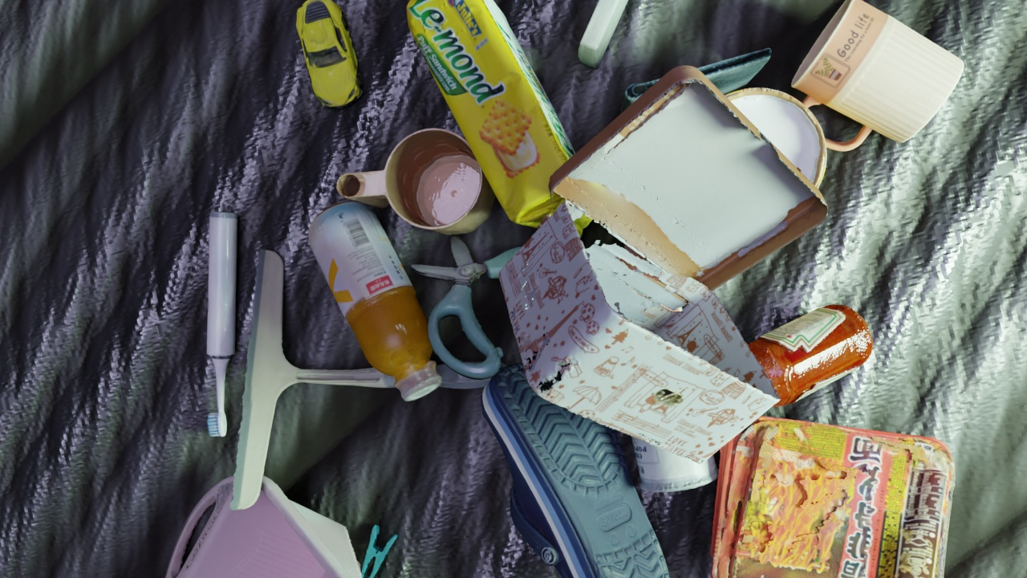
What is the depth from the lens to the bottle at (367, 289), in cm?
66.7
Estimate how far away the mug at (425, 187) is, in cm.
66.0
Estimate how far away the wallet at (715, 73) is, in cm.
63.6
